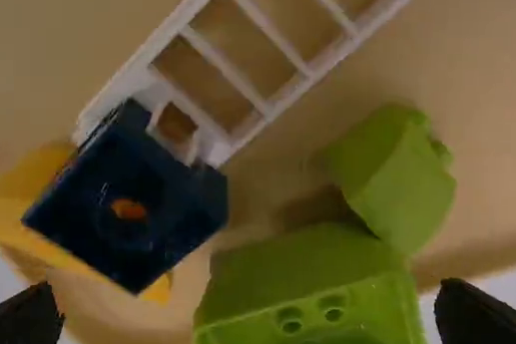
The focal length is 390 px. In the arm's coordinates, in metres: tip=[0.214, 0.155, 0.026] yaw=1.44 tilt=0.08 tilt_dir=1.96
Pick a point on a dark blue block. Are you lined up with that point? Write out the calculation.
Dark blue block: pixel (130, 198)
Spot straight below the gripper: (238, 192)
Error right in the picture ≈ -0.026 m
Error up in the picture ≈ 0.025 m
Picture right, in the arm's axes = (cos(yaw), sin(yaw)) = (cos(1.44), sin(1.44)) = (0.130, 0.991)
Picture up, in the arm's axes = (-sin(yaw), cos(yaw)) = (-0.991, 0.130)
Move = error right · picture right + error up · picture up = -0.026 · (0.130, 0.991) + 0.025 · (-0.991, 0.130) = (-0.028, -0.023) m
Target = tip + move = (0.214, 0.155) + (-0.028, -0.023) = (0.186, 0.132) m
Distance to move = √((-0.028)² + (-0.023)²) = 0.036 m
Lined up (within 0.02 m)? 0.036 ≥ 0.02, so no
